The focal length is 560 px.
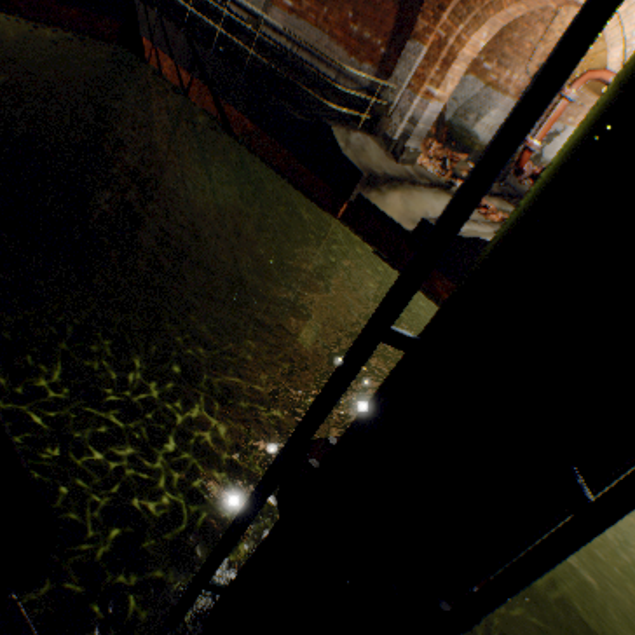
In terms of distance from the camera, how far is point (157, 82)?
49.9 feet

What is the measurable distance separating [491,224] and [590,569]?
7882 millimetres

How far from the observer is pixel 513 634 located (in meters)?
10.3

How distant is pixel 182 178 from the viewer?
1583 centimetres

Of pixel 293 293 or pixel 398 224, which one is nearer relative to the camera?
pixel 398 224

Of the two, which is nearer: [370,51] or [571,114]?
[370,51]

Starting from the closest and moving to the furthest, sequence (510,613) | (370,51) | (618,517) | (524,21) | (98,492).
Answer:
(618,517) → (98,492) → (510,613) → (370,51) → (524,21)

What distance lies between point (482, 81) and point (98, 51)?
11142 mm

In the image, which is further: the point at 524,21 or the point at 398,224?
the point at 524,21

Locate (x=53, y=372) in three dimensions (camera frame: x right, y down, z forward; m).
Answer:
(-5.36, 1.12, 10.59)

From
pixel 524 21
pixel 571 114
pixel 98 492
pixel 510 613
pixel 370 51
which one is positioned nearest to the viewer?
pixel 98 492

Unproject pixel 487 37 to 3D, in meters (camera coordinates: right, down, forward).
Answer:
(3.50, -5.89, 13.87)

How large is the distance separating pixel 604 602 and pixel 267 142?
11.9 metres

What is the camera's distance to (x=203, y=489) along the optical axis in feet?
32.7

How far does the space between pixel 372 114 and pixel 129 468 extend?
9.84 metres

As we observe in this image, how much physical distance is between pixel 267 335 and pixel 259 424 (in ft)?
9.24

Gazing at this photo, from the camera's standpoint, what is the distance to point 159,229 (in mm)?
16118

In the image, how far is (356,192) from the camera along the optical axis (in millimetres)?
12782

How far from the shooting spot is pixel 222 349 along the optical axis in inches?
534

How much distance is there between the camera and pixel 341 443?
296cm

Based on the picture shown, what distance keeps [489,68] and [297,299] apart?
9.54 m

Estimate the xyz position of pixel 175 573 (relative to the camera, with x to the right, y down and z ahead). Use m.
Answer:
(-2.31, 4.14, 8.30)

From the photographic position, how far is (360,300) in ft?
43.0
